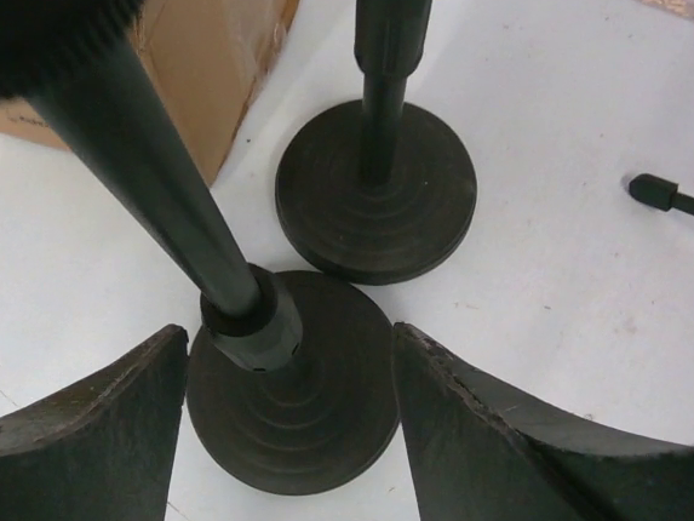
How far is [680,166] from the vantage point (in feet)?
1.005

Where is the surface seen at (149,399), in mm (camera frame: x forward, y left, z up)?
(103, 41, -29)

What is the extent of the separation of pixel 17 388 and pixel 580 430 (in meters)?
0.280

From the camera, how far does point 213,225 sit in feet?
0.296

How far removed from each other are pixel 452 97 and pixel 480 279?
4.50 inches

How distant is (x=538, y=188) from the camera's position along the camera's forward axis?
301 millimetres

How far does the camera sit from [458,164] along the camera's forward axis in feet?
0.945

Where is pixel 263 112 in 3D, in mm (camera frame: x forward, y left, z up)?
(318, 52, 91)

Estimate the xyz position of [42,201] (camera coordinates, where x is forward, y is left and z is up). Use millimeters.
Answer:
(296, 183, 36)

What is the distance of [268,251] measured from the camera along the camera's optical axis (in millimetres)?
287

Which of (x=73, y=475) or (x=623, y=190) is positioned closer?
(x=73, y=475)

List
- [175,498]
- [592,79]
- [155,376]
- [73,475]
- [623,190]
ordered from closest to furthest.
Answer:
1. [73,475]
2. [155,376]
3. [175,498]
4. [623,190]
5. [592,79]

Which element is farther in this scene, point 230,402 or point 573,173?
point 573,173

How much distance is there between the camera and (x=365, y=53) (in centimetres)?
18.7

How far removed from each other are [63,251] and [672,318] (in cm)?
32.7

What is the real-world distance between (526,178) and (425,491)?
0.744 ft

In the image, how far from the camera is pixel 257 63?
0.301m

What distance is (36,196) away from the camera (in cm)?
29.7

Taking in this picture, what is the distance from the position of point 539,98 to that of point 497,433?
11.32 inches

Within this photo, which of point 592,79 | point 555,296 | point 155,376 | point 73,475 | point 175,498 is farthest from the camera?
point 592,79

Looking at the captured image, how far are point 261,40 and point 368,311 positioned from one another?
6.51 inches

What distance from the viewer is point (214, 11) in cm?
22.3

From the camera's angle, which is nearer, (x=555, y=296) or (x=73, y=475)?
(x=73, y=475)
